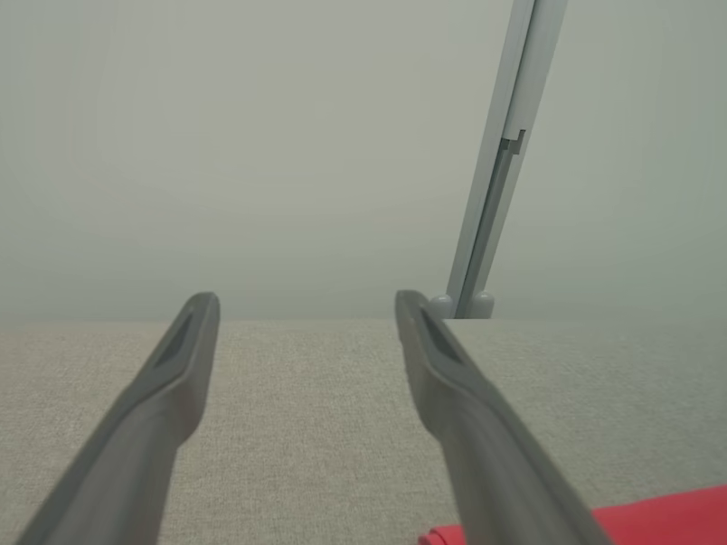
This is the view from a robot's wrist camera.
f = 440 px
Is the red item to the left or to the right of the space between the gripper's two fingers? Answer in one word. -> Right
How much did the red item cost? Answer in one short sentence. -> The photo can't show what it cost.
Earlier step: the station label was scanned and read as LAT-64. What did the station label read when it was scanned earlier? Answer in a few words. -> It read LAT-64.
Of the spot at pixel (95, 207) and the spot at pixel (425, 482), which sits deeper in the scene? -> The spot at pixel (95, 207).
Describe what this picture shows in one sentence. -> Two grey gripper fingers reach over a beige-grey textured surface with a red item at the lower right, in front of a pale wall or panel with a slanted metallic post.
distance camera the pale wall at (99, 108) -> About 0.493 m.
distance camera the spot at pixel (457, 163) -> About 0.643 m.
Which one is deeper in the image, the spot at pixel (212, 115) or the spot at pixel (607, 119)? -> The spot at pixel (607, 119).
